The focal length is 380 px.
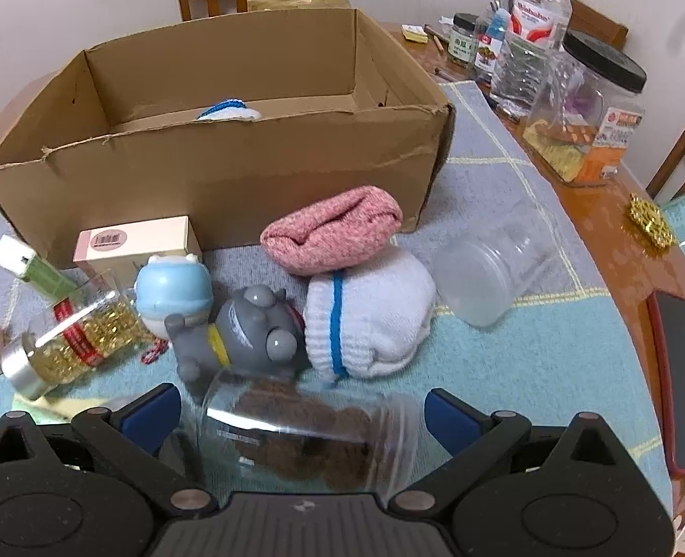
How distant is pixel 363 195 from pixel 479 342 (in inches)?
4.59

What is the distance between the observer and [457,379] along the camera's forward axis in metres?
0.209

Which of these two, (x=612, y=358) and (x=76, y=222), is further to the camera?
(x=612, y=358)

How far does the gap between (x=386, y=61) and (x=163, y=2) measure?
42.55 inches

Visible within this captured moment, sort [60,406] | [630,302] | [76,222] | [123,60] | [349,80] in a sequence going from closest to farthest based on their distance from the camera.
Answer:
[60,406] < [76,222] < [630,302] < [123,60] < [349,80]

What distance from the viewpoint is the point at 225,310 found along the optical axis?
183 mm

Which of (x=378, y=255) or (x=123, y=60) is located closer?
(x=378, y=255)

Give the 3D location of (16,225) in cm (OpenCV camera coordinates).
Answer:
(-22.0, -4.1, 18.6)

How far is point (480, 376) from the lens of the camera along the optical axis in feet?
0.691

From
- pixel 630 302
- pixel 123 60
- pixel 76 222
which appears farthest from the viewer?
pixel 123 60

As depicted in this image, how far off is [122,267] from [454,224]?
9.31 inches

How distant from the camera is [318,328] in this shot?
182 millimetres

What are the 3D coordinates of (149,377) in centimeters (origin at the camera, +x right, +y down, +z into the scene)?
(-11.2, 5.7, 19.6)

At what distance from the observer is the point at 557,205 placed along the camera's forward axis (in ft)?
1.007

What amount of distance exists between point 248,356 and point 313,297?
0.043m

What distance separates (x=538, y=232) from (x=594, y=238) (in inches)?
4.04

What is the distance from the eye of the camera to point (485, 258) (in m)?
0.197

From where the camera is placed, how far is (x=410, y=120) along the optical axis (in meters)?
0.188

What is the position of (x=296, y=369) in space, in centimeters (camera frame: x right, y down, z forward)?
(-2.4, 4.8, 19.6)

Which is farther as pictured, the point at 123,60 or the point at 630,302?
the point at 123,60

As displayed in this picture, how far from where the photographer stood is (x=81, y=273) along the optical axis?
231mm

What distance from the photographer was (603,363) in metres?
0.219

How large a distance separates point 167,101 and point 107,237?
224 millimetres
